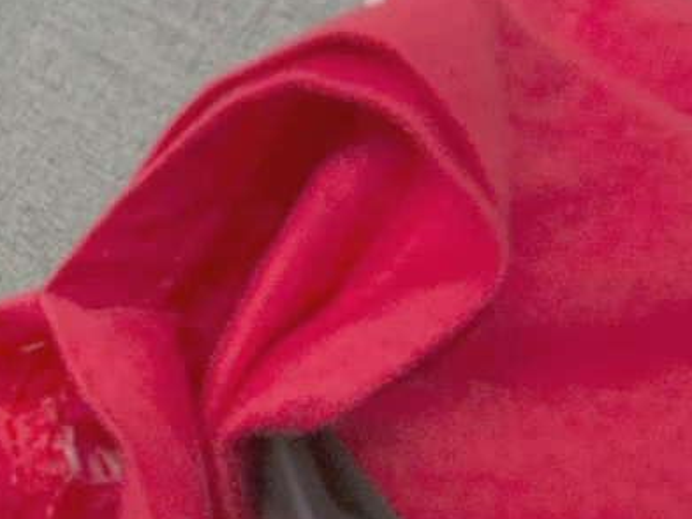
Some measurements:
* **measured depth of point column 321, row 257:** 11.0 centimetres
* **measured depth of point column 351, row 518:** 8.6 centimetres
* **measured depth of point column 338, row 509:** 8.8 centimetres
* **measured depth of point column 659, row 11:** 14.8 centimetres
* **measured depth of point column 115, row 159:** 18.4 centimetres
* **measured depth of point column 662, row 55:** 14.4 centimetres
